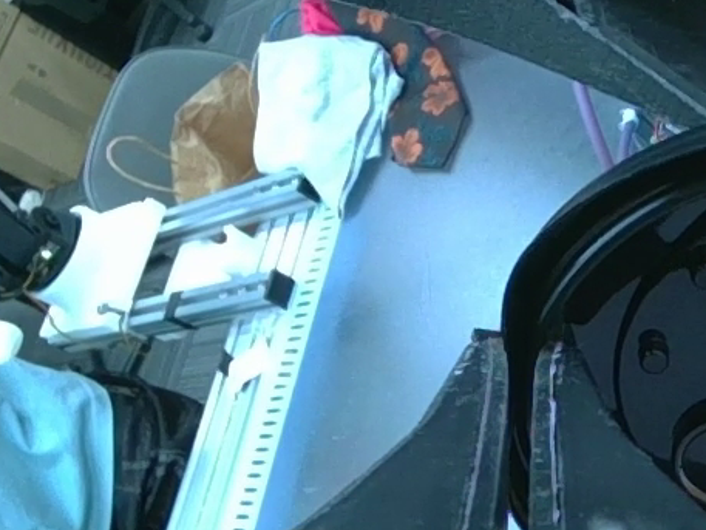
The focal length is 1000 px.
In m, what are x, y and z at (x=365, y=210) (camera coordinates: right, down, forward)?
(0.015, -0.048, 0.891)

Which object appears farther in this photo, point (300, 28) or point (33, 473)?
point (300, 28)

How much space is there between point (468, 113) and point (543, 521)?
77.3 cm

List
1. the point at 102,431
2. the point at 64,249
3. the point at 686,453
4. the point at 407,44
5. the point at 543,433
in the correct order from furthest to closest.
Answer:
the point at 64,249
the point at 102,431
the point at 407,44
the point at 686,453
the point at 543,433

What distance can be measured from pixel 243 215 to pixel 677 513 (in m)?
0.935

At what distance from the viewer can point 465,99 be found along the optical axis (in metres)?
0.851

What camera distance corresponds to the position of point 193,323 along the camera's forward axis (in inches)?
38.93

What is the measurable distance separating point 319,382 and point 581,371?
71.2cm

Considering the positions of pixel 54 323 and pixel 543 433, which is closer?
pixel 543 433

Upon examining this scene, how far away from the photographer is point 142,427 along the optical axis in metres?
0.999

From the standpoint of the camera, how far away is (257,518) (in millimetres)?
822

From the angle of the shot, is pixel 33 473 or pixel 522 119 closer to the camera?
pixel 522 119

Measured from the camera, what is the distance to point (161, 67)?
5.139 feet

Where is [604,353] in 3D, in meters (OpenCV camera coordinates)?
(0.039, 0.013, 0.149)

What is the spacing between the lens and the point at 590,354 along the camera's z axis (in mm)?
149

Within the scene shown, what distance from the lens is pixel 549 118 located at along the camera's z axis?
759 millimetres

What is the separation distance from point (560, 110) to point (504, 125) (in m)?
0.056

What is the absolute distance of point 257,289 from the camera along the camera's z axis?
914 millimetres

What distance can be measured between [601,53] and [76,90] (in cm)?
388.9

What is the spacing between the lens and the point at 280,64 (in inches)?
38.56

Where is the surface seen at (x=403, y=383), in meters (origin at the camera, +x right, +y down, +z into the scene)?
(0.041, 0.089, 0.753)

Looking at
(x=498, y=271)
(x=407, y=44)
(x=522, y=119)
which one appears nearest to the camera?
(x=498, y=271)
